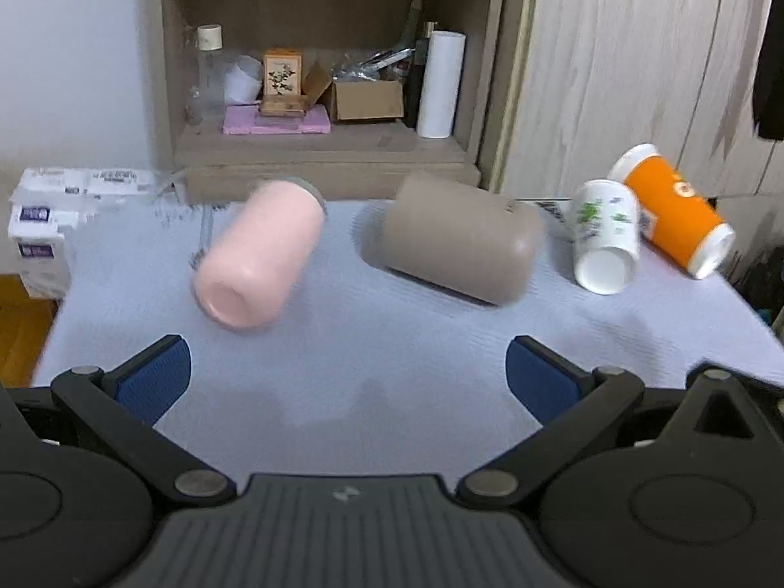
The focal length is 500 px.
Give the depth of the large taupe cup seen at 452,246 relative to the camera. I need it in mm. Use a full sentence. The distance from the camera to the large taupe cup seen at 452,246 is 325 mm.
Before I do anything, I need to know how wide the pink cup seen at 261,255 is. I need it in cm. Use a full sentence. To grasp the pink cup seen at 261,255, the gripper must open about 5.9 cm.
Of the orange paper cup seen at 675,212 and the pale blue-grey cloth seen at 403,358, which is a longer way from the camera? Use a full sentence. Of the pair the orange paper cup seen at 675,212 and the pale blue-grey cloth seen at 403,358, the one farther out is the orange paper cup.
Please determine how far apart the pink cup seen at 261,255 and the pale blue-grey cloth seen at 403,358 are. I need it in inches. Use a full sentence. Going straight from the pink cup seen at 261,255 to the pale blue-grey cloth seen at 403,358 covers 4.3 in.
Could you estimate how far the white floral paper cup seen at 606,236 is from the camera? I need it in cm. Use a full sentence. Relative to the camera, the white floral paper cup seen at 606,236 sits at a depth of 34.7 cm.
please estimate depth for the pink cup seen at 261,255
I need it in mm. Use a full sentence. Seen from the camera, the pink cup seen at 261,255 lies at a depth of 298 mm.
